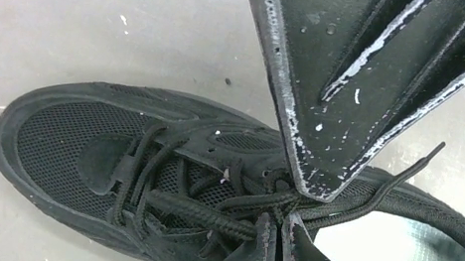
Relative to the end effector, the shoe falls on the left.
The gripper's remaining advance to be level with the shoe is 0.028m.
